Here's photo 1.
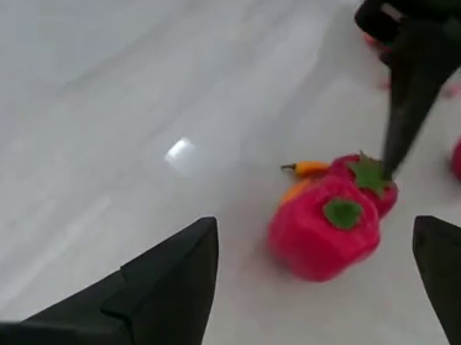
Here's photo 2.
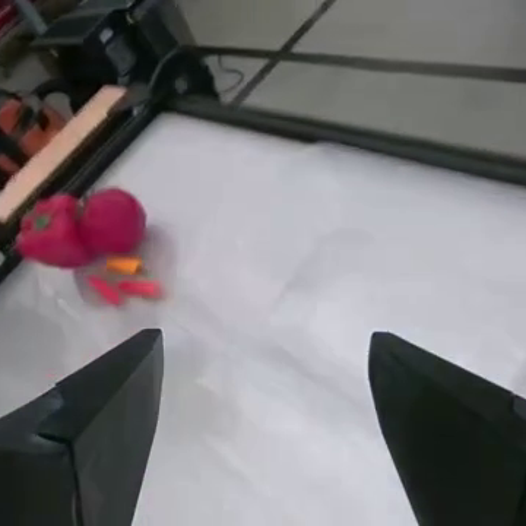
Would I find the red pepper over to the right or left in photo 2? left
